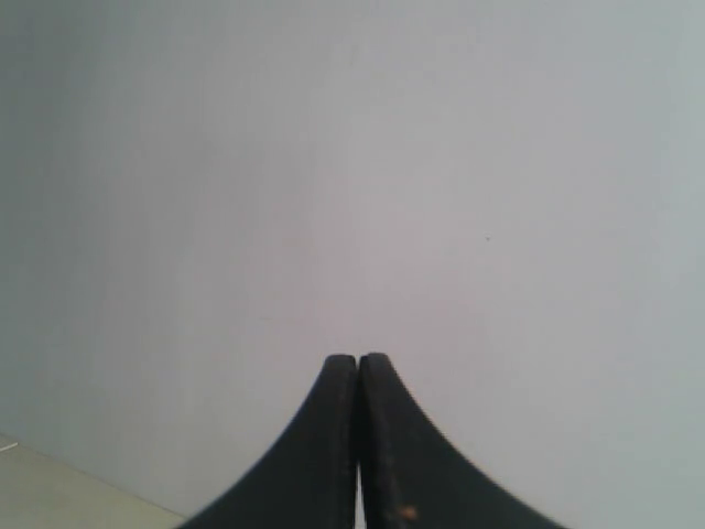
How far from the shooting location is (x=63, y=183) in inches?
35.58

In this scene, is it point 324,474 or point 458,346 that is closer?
point 324,474

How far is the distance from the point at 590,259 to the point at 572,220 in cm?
4.6

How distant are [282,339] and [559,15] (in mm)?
528

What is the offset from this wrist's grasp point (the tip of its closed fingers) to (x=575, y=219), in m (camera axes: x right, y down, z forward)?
(0.245, -0.060, 0.478)

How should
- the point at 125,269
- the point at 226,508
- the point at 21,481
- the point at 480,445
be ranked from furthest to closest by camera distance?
1. the point at 21,481
2. the point at 125,269
3. the point at 480,445
4. the point at 226,508

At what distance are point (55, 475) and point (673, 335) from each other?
101.6cm

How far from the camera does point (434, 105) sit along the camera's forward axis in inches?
25.19

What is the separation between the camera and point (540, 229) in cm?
61.4

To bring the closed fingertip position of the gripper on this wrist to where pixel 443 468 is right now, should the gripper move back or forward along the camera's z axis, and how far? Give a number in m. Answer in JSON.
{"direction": "back", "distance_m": 0.046}

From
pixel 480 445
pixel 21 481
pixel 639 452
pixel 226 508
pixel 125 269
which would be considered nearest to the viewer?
pixel 226 508

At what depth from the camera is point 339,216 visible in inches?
27.89

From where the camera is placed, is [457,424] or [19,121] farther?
[19,121]

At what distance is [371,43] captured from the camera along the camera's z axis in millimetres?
660

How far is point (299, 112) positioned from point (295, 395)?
15.43 inches

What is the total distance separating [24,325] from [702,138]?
1069 mm

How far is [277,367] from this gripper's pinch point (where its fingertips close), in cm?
68.5

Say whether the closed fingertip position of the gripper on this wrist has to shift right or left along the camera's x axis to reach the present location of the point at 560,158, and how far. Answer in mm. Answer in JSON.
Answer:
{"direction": "right", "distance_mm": 227}

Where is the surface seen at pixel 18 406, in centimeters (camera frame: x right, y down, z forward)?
(-62.7, 30.6, 103.4)

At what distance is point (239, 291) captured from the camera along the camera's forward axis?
0.789 meters

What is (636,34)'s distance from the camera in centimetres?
55.0

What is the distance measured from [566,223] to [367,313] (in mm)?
268

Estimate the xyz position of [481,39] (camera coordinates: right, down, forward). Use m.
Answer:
(0.146, -0.228, 0.609)

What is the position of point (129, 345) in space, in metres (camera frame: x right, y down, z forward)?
(-0.361, 0.166, 0.891)

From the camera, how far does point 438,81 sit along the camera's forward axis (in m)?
0.634

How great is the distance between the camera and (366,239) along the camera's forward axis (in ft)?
2.291

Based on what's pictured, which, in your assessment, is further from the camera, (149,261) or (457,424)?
(149,261)
